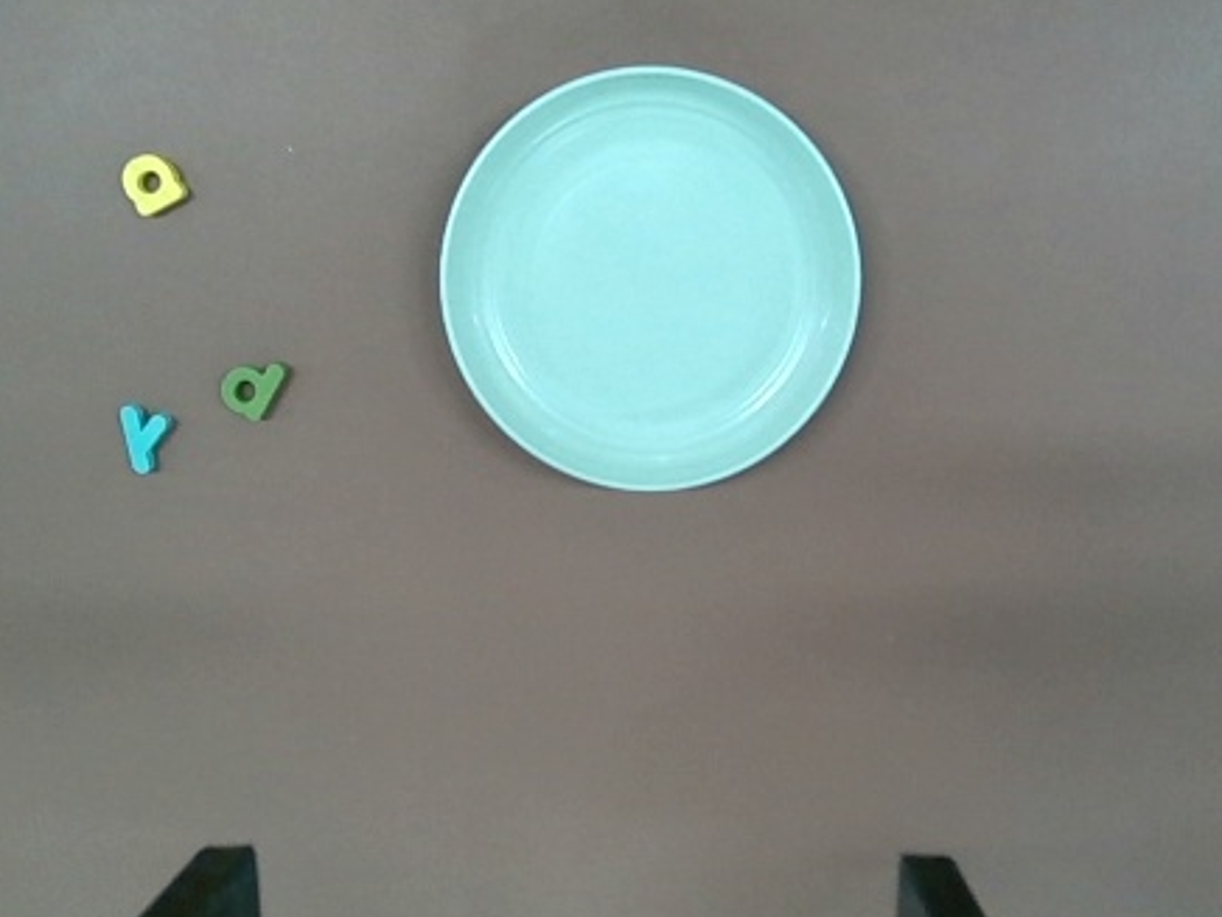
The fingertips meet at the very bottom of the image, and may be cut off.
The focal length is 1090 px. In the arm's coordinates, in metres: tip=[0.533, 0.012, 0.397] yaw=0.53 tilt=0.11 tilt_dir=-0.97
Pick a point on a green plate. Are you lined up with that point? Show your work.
Green plate: pixel (654, 279)
Where the gripper would land: (624, 425)
Gap right in the image ≈ 0.016 m
Gap up in the image ≈ 0.072 m
Image right, in the arm's axes = (cos(yaw), sin(yaw)) = (cos(0.53), sin(0.53)) = (0.863, 0.506)
Image up, in the arm's axes = (-sin(yaw), cos(yaw)) = (-0.506, 0.863)
Move = gap right · image right + gap up · image up = 0.016 · (0.863, 0.506) + 0.072 · (-0.506, 0.863) = (-0.023, 0.070) m
Goal = tip + move = (0.533, 0.012) + (-0.023, 0.070) = (0.510, 0.082) m
Length of the move = √((-0.023)² + 0.070²) = 0.074 m
Lined up (within 0.02 m)? 0.074 ≥ 0.02, so no
